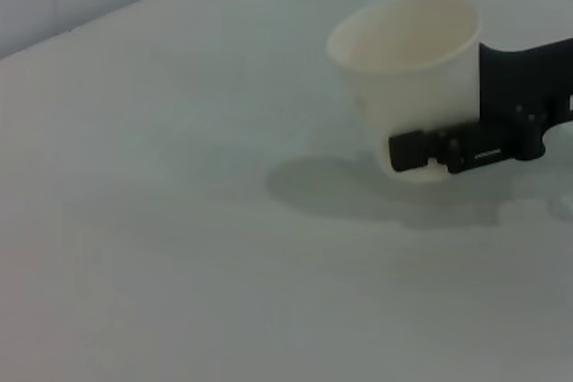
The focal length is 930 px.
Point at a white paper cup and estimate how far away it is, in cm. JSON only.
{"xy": [405, 52], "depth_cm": 48.5}
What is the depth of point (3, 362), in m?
0.37
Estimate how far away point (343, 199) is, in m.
0.51
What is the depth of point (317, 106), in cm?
61.3
